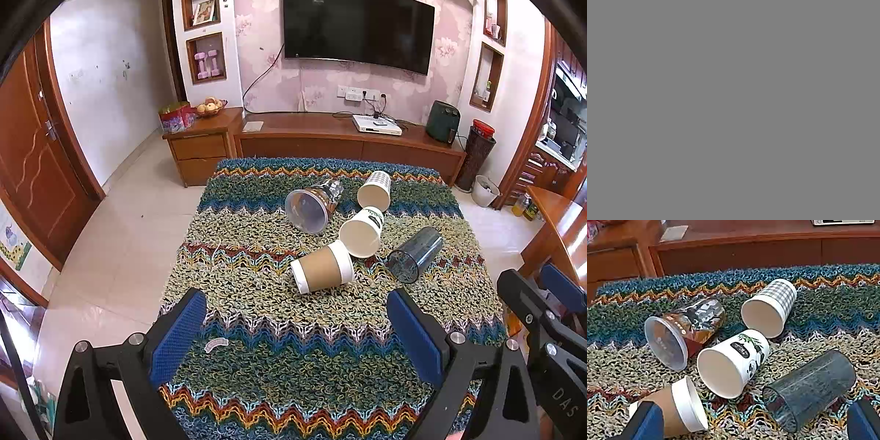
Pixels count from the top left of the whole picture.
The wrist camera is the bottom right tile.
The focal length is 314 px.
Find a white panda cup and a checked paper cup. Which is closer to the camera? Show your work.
White panda cup: at (734, 363), depth ≈ 36.5 cm
Checked paper cup: at (769, 308), depth ≈ 45.7 cm
Depths: 36.5 < 45.7
Closer to the camera: white panda cup
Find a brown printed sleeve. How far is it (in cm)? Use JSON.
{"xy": [683, 332], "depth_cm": 42.6}
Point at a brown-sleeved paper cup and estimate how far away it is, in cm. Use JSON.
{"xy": [678, 408], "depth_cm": 33.5}
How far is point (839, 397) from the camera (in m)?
0.37
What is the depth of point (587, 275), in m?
1.46
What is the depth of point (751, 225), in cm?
153.0
